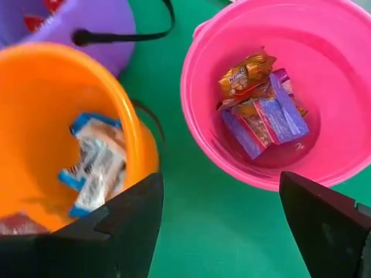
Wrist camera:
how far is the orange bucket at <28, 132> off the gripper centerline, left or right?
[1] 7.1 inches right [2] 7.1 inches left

2

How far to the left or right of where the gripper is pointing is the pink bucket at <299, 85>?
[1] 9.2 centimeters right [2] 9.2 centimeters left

1

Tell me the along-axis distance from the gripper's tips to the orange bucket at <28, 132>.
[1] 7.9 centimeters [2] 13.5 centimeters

2

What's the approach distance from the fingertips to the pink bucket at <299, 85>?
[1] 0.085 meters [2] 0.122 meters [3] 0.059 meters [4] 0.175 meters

4

